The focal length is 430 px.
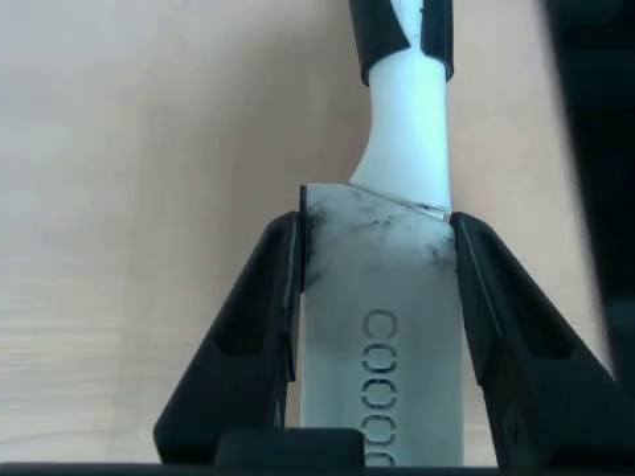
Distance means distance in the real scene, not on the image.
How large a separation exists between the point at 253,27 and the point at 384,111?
0.150m

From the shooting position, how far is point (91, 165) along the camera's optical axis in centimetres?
23.3

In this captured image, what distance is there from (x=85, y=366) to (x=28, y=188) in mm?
101

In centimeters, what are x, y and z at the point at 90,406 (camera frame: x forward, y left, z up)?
(19.2, 9.8, -7.3)

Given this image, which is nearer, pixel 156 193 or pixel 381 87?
pixel 381 87

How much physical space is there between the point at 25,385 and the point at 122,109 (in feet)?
0.478

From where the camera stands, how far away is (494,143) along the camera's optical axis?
21.4 centimetres

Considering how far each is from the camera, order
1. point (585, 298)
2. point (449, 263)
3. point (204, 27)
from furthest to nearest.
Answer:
1. point (204, 27)
2. point (585, 298)
3. point (449, 263)

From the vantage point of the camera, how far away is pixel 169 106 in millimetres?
241

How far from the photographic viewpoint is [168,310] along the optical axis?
203mm

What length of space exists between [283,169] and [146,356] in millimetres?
108

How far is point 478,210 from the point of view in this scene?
0.202 m

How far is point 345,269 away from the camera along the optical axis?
0.125 m

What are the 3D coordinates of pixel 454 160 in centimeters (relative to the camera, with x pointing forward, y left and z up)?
(21.2, -6.9, 3.9)

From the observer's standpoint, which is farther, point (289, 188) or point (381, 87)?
point (289, 188)

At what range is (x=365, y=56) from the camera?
15.2cm

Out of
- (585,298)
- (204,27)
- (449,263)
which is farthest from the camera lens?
(204,27)

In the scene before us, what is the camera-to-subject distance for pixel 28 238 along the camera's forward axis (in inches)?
8.73

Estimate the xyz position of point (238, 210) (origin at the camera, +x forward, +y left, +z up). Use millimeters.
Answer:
(216, 39, 13)

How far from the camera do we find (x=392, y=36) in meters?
0.146

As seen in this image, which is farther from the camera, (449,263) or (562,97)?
(562,97)

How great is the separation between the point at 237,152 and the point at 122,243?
0.072 meters

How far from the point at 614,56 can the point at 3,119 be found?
33.8 cm
